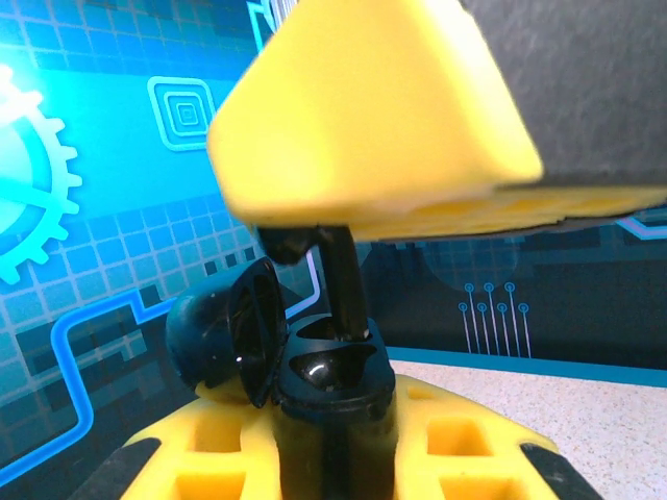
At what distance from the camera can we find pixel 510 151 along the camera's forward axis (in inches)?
1.53

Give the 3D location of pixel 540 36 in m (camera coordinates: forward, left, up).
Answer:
(0.040, -0.020, 0.021)

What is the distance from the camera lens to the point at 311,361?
2.82 inches

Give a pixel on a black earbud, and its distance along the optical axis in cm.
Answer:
[346,273], 7.0 cm

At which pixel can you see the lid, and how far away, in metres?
[224,333], 0.062 metres

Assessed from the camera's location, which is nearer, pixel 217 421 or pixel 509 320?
pixel 217 421

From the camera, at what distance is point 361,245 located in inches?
34.74

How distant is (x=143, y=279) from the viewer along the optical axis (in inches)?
22.72

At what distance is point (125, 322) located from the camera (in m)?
0.553

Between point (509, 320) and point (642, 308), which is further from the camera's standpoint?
point (509, 320)

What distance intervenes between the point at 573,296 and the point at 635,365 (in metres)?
0.136

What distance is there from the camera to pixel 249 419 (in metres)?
0.066

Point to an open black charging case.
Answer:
(334, 391)

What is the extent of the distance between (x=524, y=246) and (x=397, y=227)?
27.22 inches

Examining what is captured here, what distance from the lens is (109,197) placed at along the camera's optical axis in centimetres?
55.0

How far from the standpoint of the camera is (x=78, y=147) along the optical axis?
0.525 m

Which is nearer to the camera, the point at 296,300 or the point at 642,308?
the point at 642,308

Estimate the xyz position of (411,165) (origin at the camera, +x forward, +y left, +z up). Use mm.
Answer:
(43, -8, 9)

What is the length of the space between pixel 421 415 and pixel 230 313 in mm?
36

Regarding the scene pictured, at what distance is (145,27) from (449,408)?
718mm
